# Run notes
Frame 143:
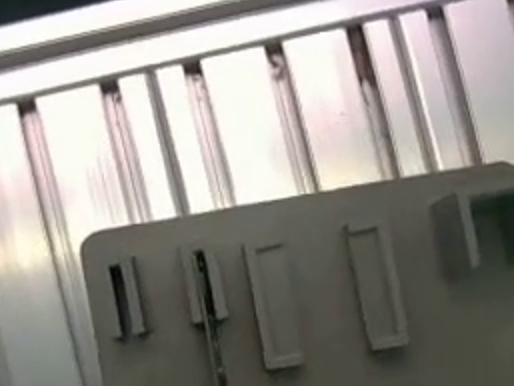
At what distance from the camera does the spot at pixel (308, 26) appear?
390 millimeters.
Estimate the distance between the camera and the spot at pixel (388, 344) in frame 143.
348 millimeters.
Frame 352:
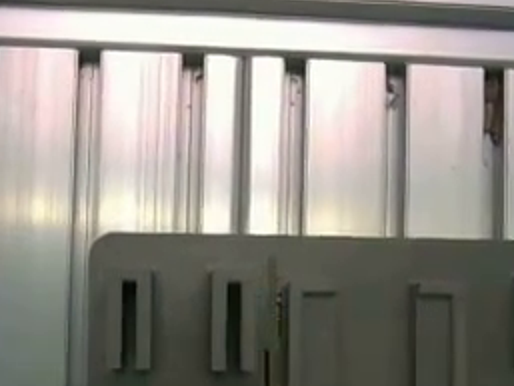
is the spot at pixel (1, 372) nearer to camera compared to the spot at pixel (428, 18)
Yes.
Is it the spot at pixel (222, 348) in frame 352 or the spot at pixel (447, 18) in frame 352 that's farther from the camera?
The spot at pixel (447, 18) in frame 352.
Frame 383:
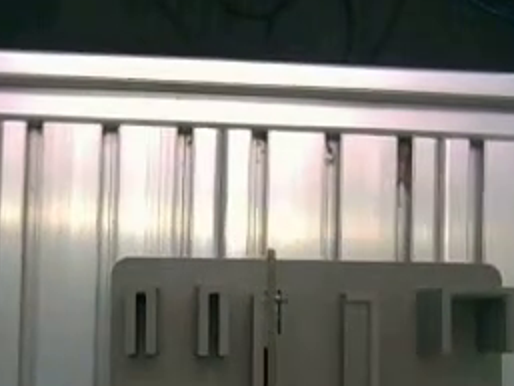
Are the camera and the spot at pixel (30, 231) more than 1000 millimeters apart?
No.
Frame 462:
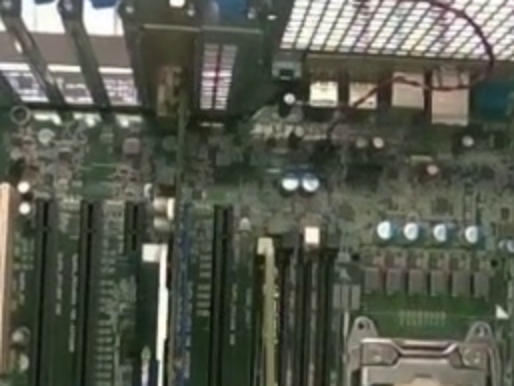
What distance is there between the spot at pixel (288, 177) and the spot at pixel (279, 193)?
10 millimeters.
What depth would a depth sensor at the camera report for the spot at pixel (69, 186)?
370 millimeters.
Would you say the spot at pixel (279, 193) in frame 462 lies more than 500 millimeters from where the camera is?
No.
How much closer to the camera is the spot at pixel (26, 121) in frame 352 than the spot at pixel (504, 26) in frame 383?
1056 millimeters.
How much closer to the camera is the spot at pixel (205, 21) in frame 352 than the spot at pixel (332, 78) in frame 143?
69 millimeters.
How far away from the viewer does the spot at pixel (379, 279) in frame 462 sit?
373 millimeters.
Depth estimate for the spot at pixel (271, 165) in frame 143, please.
377 millimeters.
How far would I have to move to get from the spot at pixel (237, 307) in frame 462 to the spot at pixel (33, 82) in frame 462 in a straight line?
134 millimeters.
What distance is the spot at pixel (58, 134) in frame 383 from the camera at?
424 millimeters.
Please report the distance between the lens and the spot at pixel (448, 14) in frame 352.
331 millimeters.
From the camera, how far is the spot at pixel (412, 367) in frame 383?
414 millimeters.
